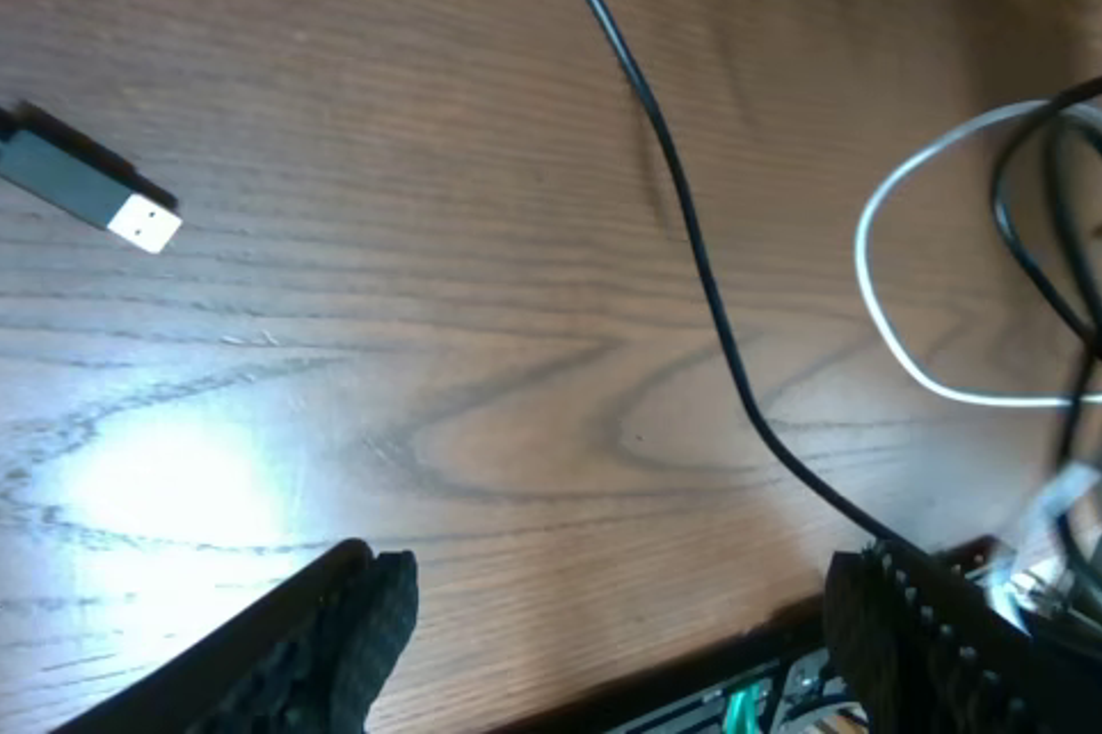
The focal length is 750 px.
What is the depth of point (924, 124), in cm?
38.3
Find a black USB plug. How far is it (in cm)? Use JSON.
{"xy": [94, 184], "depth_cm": 18.5}
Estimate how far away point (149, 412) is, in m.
0.218
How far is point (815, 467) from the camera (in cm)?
43.8
